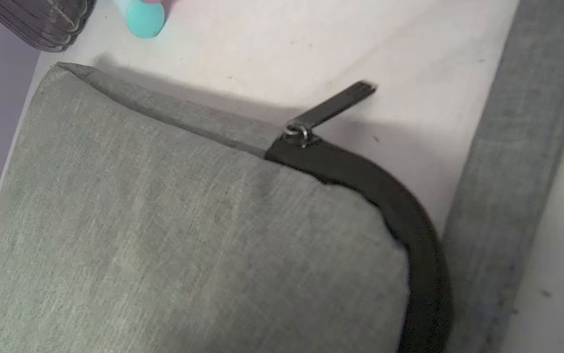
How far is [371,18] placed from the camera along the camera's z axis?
0.486 feet

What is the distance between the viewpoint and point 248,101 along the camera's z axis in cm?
17.2

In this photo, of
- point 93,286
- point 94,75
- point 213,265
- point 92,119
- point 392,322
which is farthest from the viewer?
point 94,75

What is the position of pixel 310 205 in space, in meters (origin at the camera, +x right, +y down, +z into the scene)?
(0.008, 0.008, 0.107)

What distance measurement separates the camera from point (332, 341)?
90 mm

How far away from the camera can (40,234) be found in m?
0.178

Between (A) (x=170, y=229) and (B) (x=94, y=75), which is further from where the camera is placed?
(B) (x=94, y=75)

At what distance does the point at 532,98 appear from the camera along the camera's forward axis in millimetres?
104

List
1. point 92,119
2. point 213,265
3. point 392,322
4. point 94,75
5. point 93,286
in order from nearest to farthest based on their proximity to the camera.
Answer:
1. point 392,322
2. point 213,265
3. point 93,286
4. point 92,119
5. point 94,75

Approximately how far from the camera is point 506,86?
0.358 feet

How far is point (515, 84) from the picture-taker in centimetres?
10.8

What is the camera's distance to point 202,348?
0.347 ft

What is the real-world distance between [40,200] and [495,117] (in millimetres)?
207

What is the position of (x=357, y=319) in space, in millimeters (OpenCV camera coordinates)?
(18, 32, 90)

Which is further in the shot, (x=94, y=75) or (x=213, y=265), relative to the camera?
(x=94, y=75)

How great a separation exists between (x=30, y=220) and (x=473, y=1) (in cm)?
21.8

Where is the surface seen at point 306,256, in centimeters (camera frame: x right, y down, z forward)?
(0.6, 2.1, 10.2)

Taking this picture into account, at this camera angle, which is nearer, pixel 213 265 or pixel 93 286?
pixel 213 265

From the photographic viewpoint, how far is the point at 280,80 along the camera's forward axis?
16.5 cm

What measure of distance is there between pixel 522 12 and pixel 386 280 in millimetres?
78

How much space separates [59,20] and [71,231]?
27.6 centimetres

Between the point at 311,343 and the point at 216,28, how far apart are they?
16.8 centimetres
